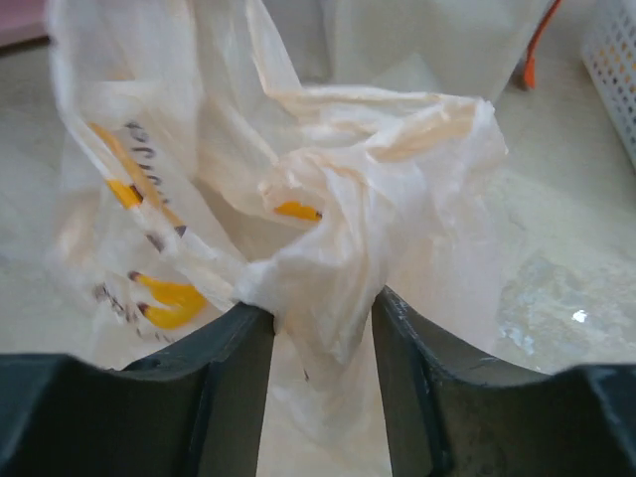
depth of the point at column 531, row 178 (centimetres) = 33
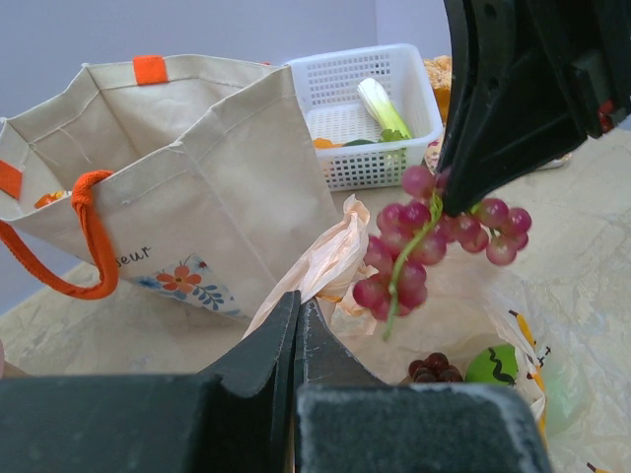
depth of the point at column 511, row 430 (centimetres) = 3
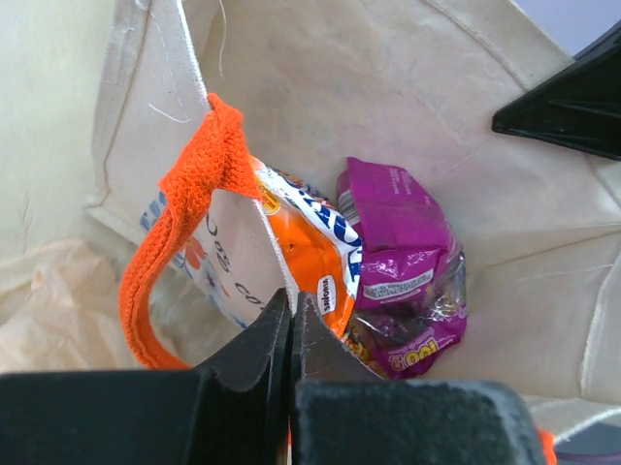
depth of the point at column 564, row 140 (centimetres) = 23
